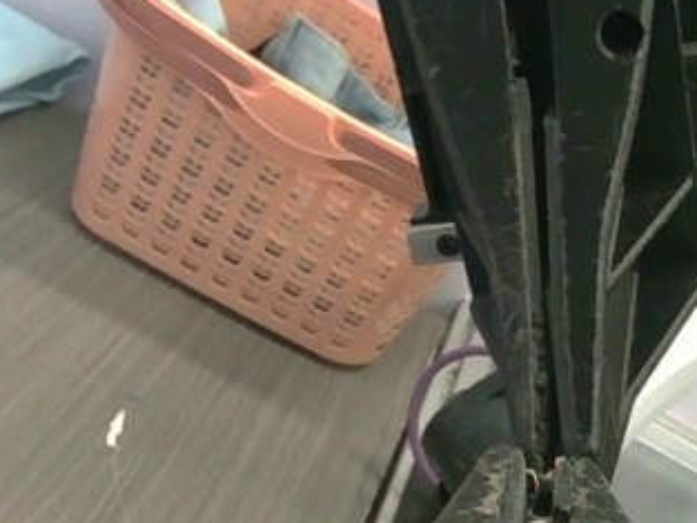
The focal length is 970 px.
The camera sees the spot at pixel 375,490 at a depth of 61.6 cm.
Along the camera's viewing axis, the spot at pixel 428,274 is 65.3 cm out.
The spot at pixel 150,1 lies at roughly 58.2 cm from the camera.
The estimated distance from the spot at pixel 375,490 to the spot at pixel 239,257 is 17.7 cm.
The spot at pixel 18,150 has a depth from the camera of 74.6 cm.
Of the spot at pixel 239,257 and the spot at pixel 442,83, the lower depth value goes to the spot at pixel 442,83.
